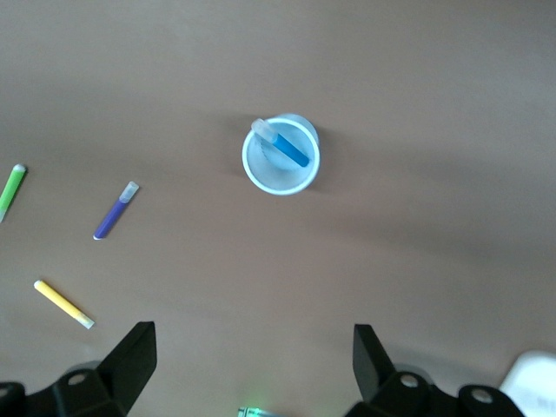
what depth is pixel (455,246) at Answer: about 502 mm
Find the distance between the cup at pixel (261,178) and the camera. Answer: about 421 mm
So which is further, pixel (302,83) or pixel (109,165)? Answer: pixel (109,165)
Between pixel (389,316) and pixel (109,165), what's the distance? Answer: about 520 mm
Guess how far pixel (389,316) is from the lens. Answer: about 563 mm
What's the camera's distance to pixel (335,233)? Answer: about 521 mm
